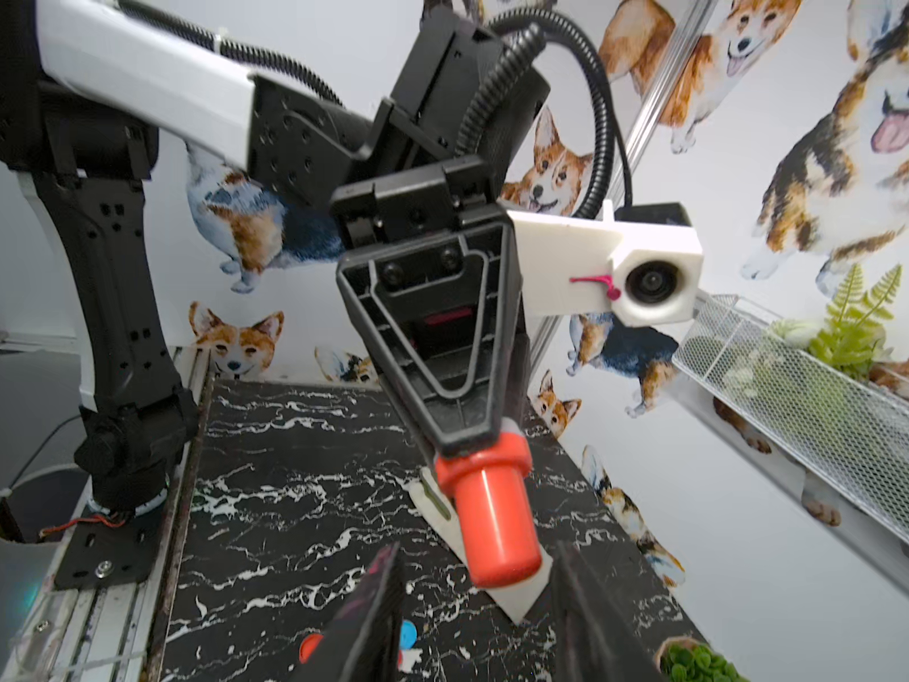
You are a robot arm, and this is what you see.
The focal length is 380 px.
1. how far forward along the gripper's axis is the red cap at x=479, y=479 relative to the finger tips
A rough figure will do. Write numbers in words.
one centimetre
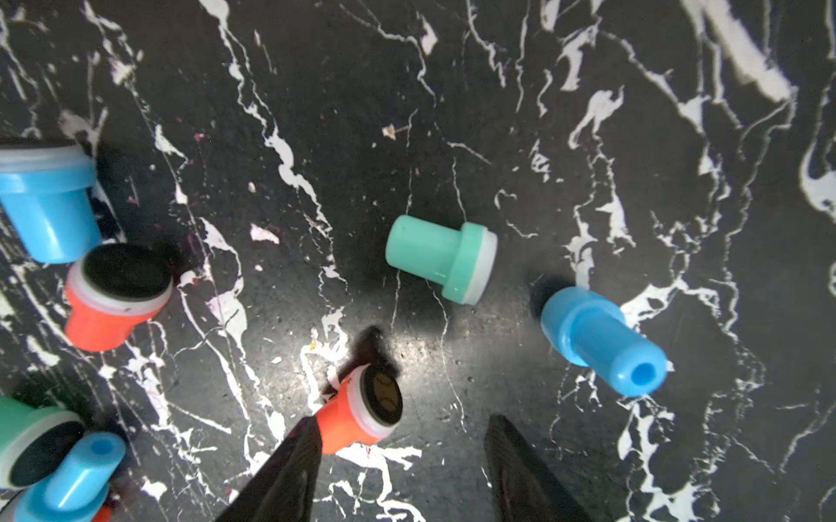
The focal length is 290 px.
2. how far forward along the gripper's axis is the blue cap at x=584, y=327 relative to the finger tips
A rough figure will do. Write numbers in words.
two centimetres
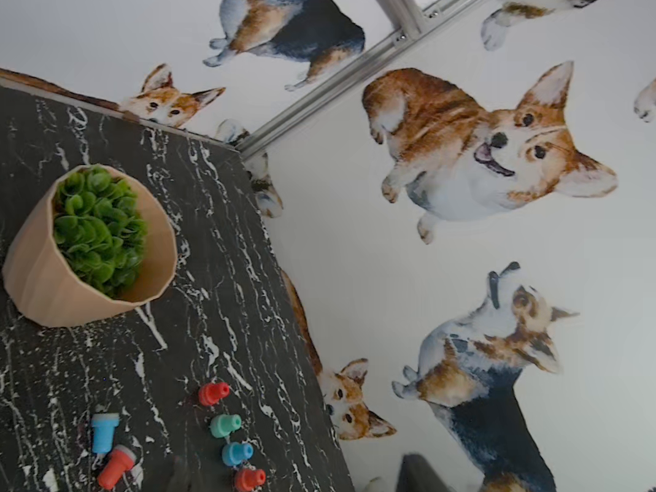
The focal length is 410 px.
3. how far forward along the gripper's axis is the potted plant at x=91, y=257 relative to the finger tips
A rough figure will do. Write numbers in words.
twenty-seven centimetres
